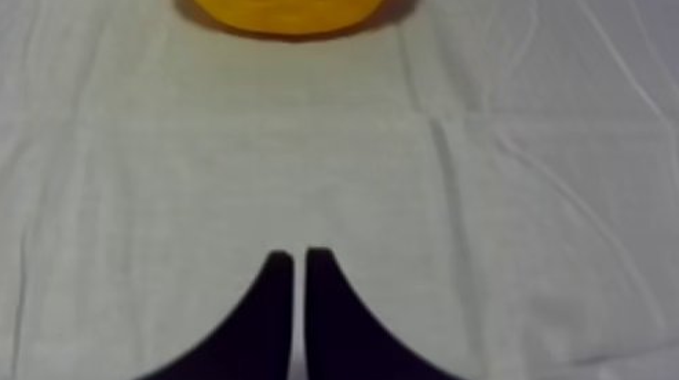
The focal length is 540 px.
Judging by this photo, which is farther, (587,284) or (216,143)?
(216,143)

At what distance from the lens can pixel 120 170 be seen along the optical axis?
0.288m

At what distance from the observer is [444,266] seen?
10.77 inches

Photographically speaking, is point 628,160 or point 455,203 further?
point 628,160

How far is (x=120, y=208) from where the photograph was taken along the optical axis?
0.905 ft

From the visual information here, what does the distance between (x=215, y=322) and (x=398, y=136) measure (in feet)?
0.495

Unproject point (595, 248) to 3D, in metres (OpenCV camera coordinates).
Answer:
(0.149, 0.035, 0.286)

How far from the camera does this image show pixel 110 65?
0.330m

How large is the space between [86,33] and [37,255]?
0.574 feet

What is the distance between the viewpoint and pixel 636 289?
0.274 meters

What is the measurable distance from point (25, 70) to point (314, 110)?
8.21 inches

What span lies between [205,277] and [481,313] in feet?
0.459

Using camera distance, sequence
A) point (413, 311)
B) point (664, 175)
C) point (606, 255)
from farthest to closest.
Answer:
point (664, 175)
point (606, 255)
point (413, 311)

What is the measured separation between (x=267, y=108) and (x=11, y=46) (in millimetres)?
210

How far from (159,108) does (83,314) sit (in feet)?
0.446

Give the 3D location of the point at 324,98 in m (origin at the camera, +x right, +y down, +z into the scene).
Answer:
(-0.009, -0.056, 0.327)

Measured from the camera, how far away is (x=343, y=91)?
33.1 cm

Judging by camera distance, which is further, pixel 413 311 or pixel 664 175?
pixel 664 175

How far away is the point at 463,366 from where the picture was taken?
24.4cm

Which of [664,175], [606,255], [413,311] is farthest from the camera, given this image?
[664,175]

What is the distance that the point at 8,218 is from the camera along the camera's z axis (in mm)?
264

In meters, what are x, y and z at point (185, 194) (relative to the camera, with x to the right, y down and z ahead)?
(-0.084, 0.003, 0.283)

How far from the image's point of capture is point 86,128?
30.2 centimetres
